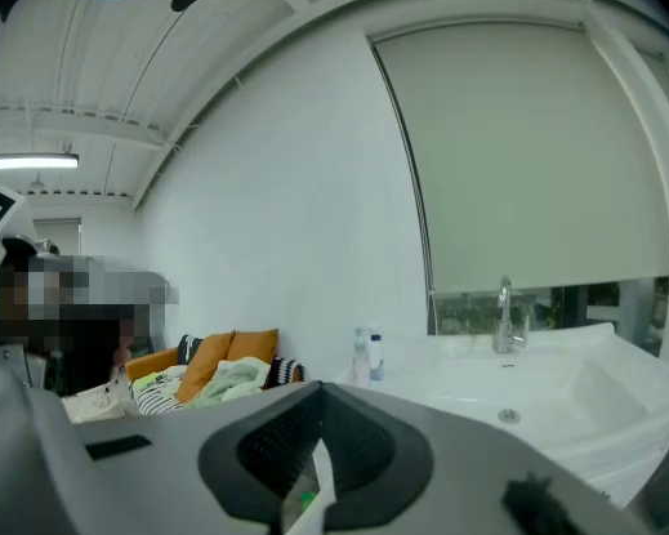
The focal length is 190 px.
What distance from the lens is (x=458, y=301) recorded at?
750 millimetres

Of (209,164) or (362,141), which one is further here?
(209,164)

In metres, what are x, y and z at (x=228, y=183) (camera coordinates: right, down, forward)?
(-0.699, -0.575, 1.160)

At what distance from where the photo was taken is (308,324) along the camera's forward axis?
89.0cm

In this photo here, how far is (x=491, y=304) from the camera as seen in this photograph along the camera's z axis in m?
0.685

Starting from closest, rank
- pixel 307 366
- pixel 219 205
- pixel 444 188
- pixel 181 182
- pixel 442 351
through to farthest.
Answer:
pixel 442 351 < pixel 444 188 < pixel 307 366 < pixel 219 205 < pixel 181 182

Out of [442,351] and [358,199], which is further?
[358,199]

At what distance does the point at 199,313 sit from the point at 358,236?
4.824ft

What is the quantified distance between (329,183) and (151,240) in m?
2.750

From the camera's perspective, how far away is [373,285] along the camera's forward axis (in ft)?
2.461

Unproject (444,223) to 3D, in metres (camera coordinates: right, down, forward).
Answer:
(0.469, -0.194, 0.774)

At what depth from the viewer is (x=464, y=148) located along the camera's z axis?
0.715 metres

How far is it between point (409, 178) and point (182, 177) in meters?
2.052

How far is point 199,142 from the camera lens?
140.5cm

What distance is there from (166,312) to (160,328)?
51.3 centimetres

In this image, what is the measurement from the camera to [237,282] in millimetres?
1124

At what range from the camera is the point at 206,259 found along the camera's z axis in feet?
4.252
